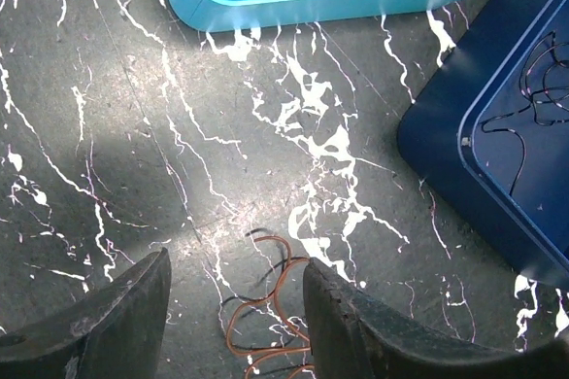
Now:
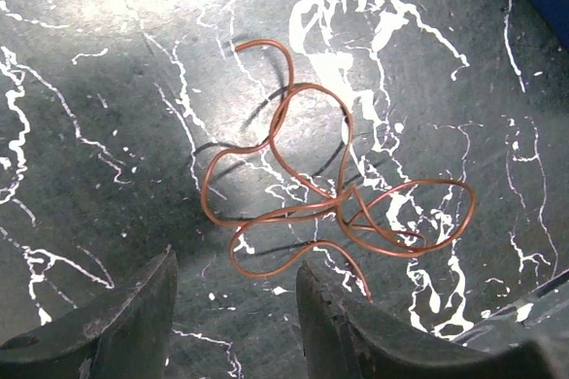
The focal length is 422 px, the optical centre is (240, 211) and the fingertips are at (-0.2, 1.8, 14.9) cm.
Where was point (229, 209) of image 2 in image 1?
[243, 342]
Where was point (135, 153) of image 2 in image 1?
[182, 303]
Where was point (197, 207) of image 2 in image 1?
[221, 340]
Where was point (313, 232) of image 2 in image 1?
[302, 358]
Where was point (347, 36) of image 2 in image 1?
[326, 227]
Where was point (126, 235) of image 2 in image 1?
[170, 360]
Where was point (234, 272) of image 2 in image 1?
out of view
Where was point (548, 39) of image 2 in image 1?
[462, 224]
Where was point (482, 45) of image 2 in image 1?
[417, 229]
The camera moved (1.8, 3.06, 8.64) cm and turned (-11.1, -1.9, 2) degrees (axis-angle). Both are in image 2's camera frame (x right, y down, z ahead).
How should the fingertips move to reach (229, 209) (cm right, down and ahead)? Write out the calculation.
Match in image 1: (243, 342)
Lens distortion: small
Corrected for the turn = (243, 342) rotated by (11.1, 1.9, -2) degrees = (260, 256)
Shift in y = 256 − 209 = 47 px
Pixels from centre = 256 − 211 = 45 px
Depth = (focal length × move down − pixels from centre × move ahead) ÷ shift = (422 × 3.06 − 45 × 8.64) ÷ 47 = (1291.32 − 388.8) ÷ 47 = 902.52 ÷ 47 = 19.2 cm
Right of the camera = (x − centre x) × depth ÷ focal length = (229 − 240) × 19.2 ÷ 422 = -0.5 cm
Down from the camera = (y − centre y) × depth ÷ focal length = (209 − 211) × 19.2 ÷ 422 = -0.1 cm
Offset = (right, down, depth) − fingertips = (-0.5, -0.1, 19.2) − (-0.2, 1.8, 14.9) = (-0.3, -1.9, 4.3) cm
Between the fingers? no
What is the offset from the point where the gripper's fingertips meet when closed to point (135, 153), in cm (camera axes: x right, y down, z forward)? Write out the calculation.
Match in image 1: (182, 303)
Lens distortion: small
Corrected for the turn = (182, 303) rotated by (11.1, 1.9, -2) degrees = (199, 221)
Shift in y = 221 − 153 = 68 px
Pixels from centre = 221 − 211 = 10 px
Depth = (focal length × move down − pixels from centre × move ahead) ÷ shift = (422 × 3.06 − 10 × 8.64) ÷ 68 = (1291.32 − 86.4) ÷ 68 = 1204.92 ÷ 68 = 17.7 cm
Right of the camera = (x − centre x) × depth ÷ focal length = (135 − 240) × 17.7 ÷ 422 = -4.4 cm
Down from the camera = (y − centre y) × depth ÷ focal length = (153 − 211) × 17.7 ÷ 422 = -2.4 cm
Offset = (right, down, depth) − fingertips = (-4.4, -2.4, 17.7) − (-0.2, 1.8, 14.9) = (-4.2, -4.2, 2.8) cm
Between the fingers? no
